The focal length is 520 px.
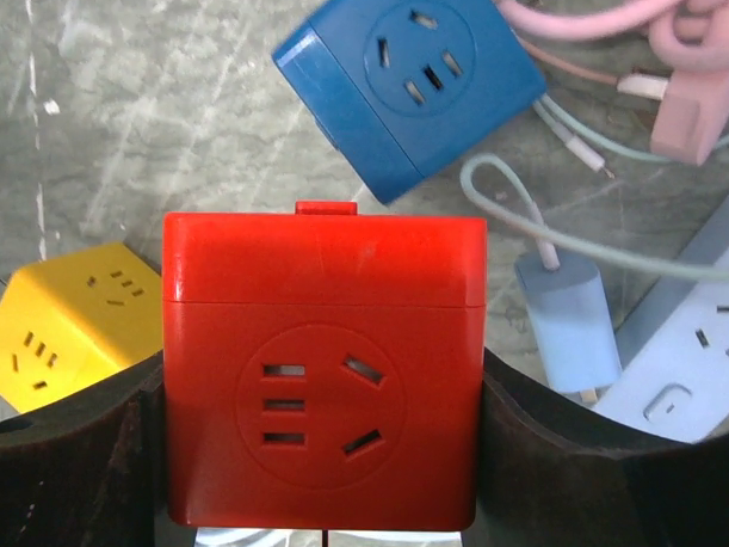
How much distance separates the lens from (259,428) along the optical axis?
3.62 inches

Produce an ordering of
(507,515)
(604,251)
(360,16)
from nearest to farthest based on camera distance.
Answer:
(507,515) < (360,16) < (604,251)

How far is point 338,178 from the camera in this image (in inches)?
8.67

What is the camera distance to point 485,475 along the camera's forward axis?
9.5 cm

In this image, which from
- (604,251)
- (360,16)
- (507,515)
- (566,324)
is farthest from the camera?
(604,251)

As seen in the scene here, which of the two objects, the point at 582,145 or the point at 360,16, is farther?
the point at 582,145

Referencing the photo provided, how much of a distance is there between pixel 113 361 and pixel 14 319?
0.04 metres

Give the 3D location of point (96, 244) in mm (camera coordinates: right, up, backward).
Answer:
(-131, 14, -248)

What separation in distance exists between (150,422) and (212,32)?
0.566 feet

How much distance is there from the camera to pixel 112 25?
0.694ft

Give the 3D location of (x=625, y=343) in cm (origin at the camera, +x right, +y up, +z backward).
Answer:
(10.5, -2.8, -21.0)

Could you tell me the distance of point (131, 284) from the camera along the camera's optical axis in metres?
0.23

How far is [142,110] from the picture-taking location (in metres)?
0.22

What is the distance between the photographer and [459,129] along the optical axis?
15.0cm

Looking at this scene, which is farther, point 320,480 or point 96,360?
point 96,360

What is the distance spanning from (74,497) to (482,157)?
171 millimetres

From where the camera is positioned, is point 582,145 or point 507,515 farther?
point 582,145

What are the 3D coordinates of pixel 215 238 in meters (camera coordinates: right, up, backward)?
(-0.026, 0.006, -0.089)

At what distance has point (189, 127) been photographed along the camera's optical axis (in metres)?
0.22

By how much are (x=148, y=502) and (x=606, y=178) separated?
0.632 feet

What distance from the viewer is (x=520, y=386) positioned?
0.10m

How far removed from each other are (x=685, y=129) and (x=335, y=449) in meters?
0.15

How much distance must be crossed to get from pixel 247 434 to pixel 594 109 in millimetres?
176
